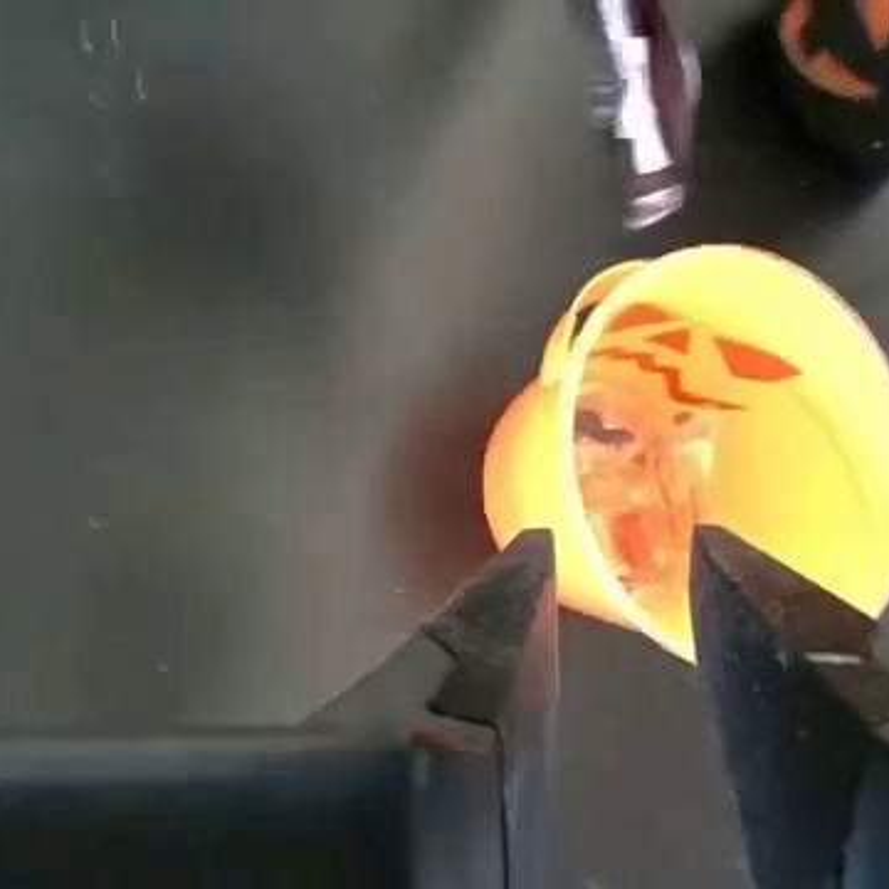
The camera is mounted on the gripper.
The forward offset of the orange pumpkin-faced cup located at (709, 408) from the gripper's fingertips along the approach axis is 238 millimeters.
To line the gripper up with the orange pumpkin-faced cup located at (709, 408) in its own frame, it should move 62 millimeters to the right and 55 millimeters down.
